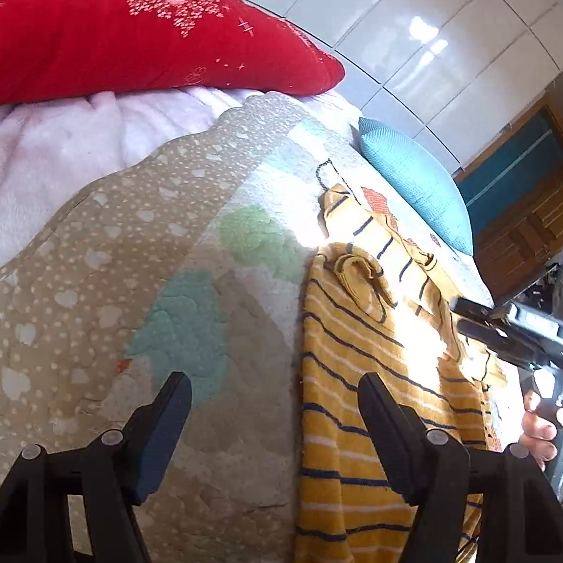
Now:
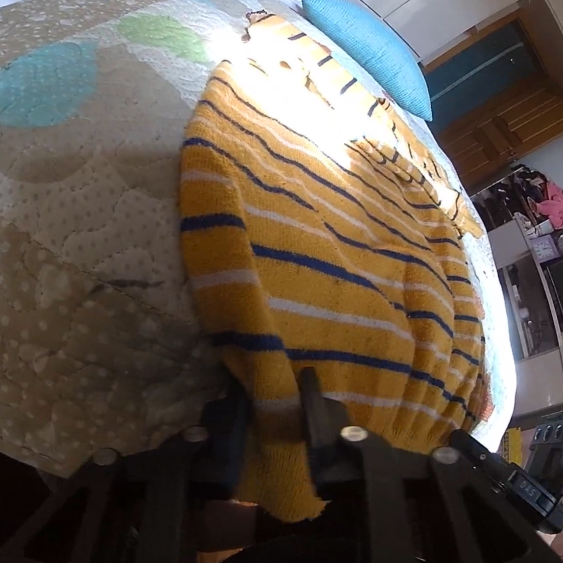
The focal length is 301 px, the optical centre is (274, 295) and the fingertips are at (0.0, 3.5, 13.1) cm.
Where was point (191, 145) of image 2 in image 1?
[307, 411]
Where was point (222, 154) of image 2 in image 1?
[326, 414]
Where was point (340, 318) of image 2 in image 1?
[382, 508]
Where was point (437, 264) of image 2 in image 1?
[458, 438]
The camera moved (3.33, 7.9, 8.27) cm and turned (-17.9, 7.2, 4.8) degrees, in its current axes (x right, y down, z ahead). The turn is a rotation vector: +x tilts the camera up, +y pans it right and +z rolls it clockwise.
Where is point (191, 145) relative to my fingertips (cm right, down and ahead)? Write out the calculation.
In image 1: (307, 411)
Lens distortion: too large to triangulate
Estimated depth: about 11.4 cm
Right of the camera: about -3.6 cm
Down from the camera: about -6.5 cm
Offset = (right, down, depth) - fingertips = (-3.6, -6.5, 11.4) - (0.0, 3.5, 13.1) = (-3.6, -10.0, -1.7) cm
Between the fingers? no
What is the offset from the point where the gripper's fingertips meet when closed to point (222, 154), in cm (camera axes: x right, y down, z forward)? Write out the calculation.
In image 1: (326, 414)
Lens distortion: too large to triangulate
Estimated depth: about 12.3 cm
Right of the camera: about -2.3 cm
Down from the camera: about -6.3 cm
Offset = (right, down, depth) - fingertips = (-2.3, -6.3, 12.3) - (0.0, 3.5, 13.1) = (-2.3, -9.8, -0.8) cm
Between the fingers? no
